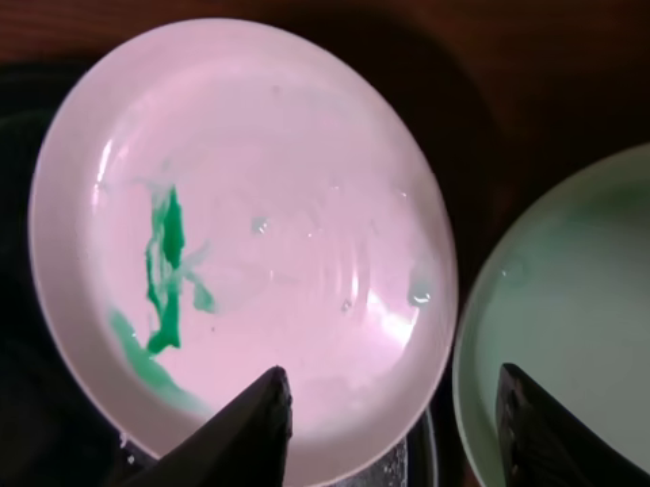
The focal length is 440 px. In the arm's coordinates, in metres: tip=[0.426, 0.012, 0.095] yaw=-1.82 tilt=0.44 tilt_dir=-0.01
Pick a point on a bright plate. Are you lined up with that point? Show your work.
Bright plate: pixel (234, 187)
Going straight down, the gripper lands at: (409, 327)
Offset right in the picture: about -0.078 m
Offset up in the picture: about 0.058 m
Picture right, in the arm's axes = (cos(yaw), sin(yaw)) = (cos(-1.82), sin(-1.82)) = (-0.247, -0.969)
Picture up, in the arm's axes = (-sin(yaw), cos(yaw)) = (0.969, -0.247)
Move = offset right * picture right + offset up * picture up = -0.078 * (-0.247, -0.969) + 0.058 * (0.969, -0.247) = (0.075, 0.061) m
Goal = tip + move = (0.426, 0.012) + (0.075, 0.061) = (0.501, 0.073) m
Length of the move = sqrt(0.075^2 + 0.061^2) = 0.097 m
Lined up (within 0.02 m)? 0.097 >= 0.02, so no
